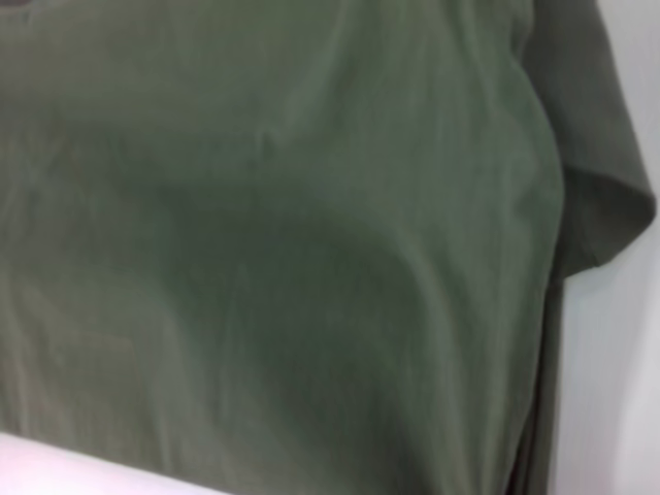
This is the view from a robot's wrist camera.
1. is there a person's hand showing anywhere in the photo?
no, there's no hand in view.
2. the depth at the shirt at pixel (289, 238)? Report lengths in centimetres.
25.2 cm
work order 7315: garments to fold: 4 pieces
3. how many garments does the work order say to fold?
it says to fold 4 pieces.
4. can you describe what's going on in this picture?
a dark green piece of clothing, which looks like a short-sleeved shirt, is spread out on a pale surface. it fills most of the view and has some soft wrinkles, with a sleeve sticking out on the right. the picture is pretty blurry.
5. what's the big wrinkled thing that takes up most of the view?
a green shirt
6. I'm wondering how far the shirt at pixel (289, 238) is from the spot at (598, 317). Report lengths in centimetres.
11.8 cm
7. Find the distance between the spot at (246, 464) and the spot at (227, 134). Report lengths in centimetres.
13.6 cm
